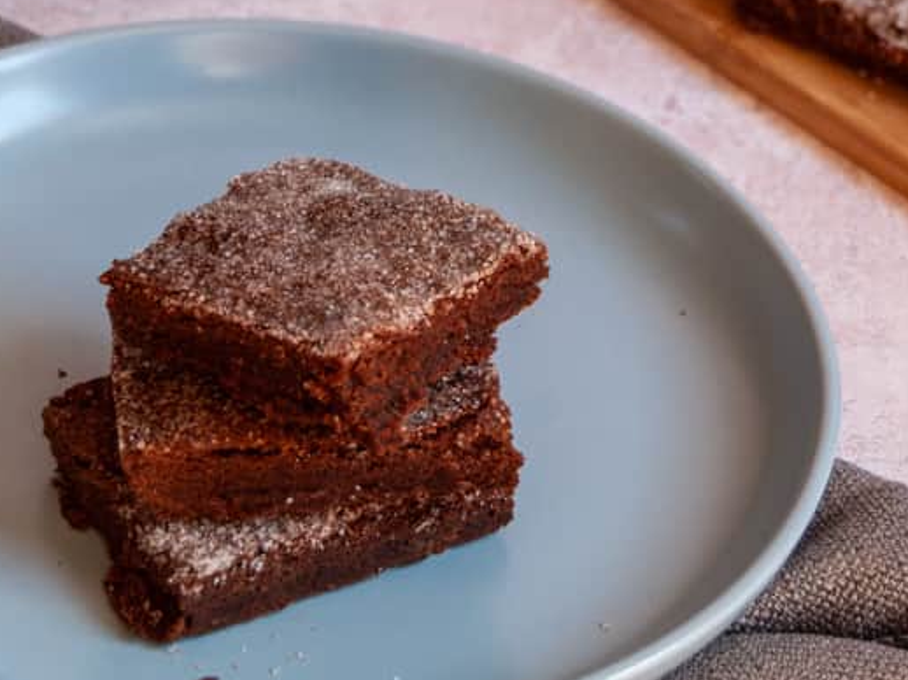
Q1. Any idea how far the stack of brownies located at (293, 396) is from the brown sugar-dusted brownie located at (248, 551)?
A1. 1.1 inches

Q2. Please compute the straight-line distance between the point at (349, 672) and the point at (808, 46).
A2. 8.8 inches

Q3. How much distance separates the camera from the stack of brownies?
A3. 22.7 inches

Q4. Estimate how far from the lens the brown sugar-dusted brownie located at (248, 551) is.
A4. 22.8 inches

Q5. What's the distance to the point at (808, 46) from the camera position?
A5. 29.5 inches

